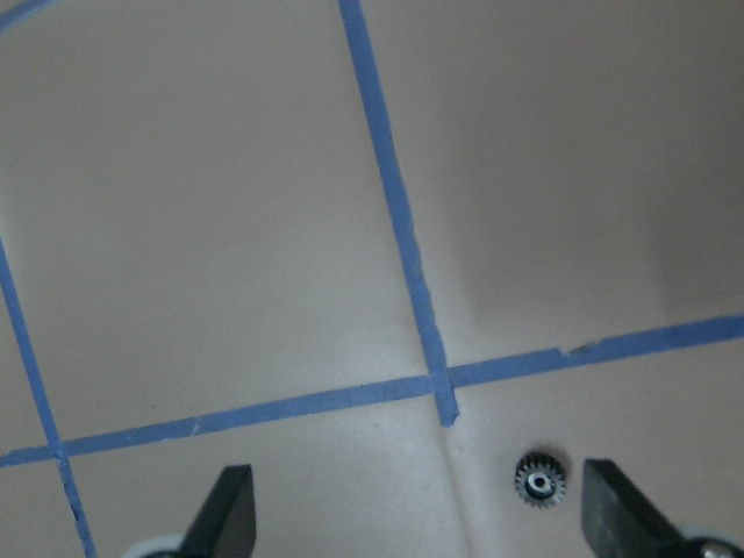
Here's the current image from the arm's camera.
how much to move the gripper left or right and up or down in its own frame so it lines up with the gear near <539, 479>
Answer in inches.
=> 2.4 in to the right, then 1.6 in down
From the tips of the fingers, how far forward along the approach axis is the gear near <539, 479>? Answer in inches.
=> 3.0 in
